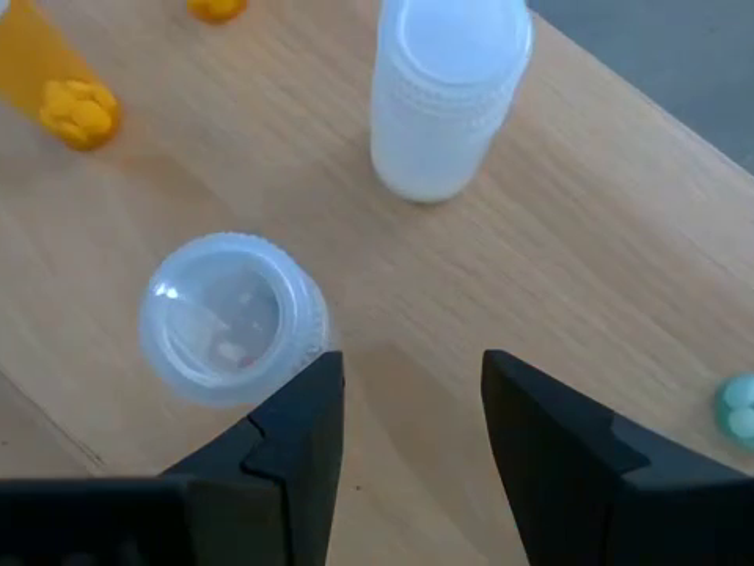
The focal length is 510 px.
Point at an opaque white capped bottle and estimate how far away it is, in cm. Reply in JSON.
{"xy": [439, 98], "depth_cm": 10.6}
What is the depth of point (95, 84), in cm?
14.8
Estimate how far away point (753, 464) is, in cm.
14.7
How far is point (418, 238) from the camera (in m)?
0.16
